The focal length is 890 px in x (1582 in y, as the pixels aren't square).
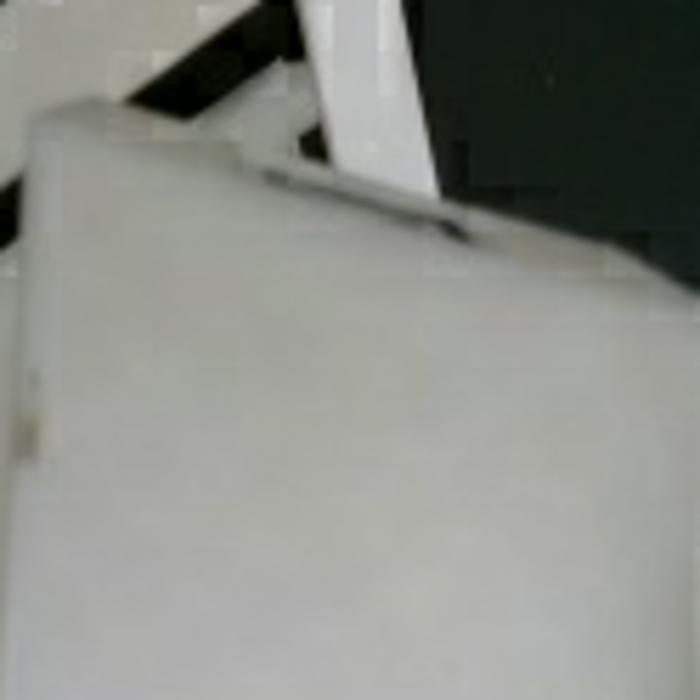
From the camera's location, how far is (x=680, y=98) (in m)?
0.242

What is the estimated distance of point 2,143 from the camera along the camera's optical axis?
196 millimetres

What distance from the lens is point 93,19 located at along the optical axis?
0.198 metres

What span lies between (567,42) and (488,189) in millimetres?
28

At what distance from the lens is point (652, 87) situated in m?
0.241

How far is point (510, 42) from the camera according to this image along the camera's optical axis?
0.235 m

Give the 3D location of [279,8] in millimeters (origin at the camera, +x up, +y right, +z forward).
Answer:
(46, -17, 212)

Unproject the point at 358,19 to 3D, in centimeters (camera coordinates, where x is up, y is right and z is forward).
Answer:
(4.2, 0.2, 20.6)

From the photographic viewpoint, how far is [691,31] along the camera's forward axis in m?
0.241

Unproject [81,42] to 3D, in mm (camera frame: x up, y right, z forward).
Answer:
(39, -60, 198)

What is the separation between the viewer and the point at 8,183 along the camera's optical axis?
0.209 meters

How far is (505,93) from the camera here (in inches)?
9.31

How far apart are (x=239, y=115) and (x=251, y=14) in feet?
0.045

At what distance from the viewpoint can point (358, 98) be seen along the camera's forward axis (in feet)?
0.683
